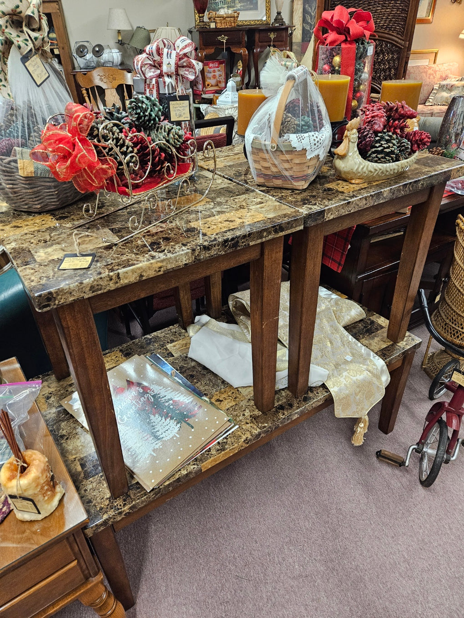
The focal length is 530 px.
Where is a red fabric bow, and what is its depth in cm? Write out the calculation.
Location: (73, 151)
Edges: (58, 125), (96, 191)
Span in pixels = sqrt((96 - 58)^2 + (191 - 125)^2) = 76 px
Physical span ≈ 17.9 cm
Distance from the camera = focal length * physical span / span in pixels = 530 * 17.9 / 76 = 124.8 cm
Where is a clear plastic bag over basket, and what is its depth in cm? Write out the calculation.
Location: (290, 134)
Edges: (276, 186), (307, 68)
Span in pixels = sqrt((307 - 276)^2 + (186 - 68)^2) = 122 px
Physical span ≈ 33.8 cm
Distance from the camera = focal length * physical span / span in pixels = 530 * 33.8 / 122 = 146.8 cm
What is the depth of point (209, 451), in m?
1.640
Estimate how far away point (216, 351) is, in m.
1.961
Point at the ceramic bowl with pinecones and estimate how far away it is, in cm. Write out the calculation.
Location: (379, 142)
Edges: (337, 173), (416, 116)
Span in pixels = sqrt((416 - 337)^2 + (173 - 116)^2) = 97 px
Physical span ≈ 29.1 cm
Distance from the camera = focal length * physical span / span in pixels = 530 * 29.1 / 97 = 159.0 cm
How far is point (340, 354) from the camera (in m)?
1.958
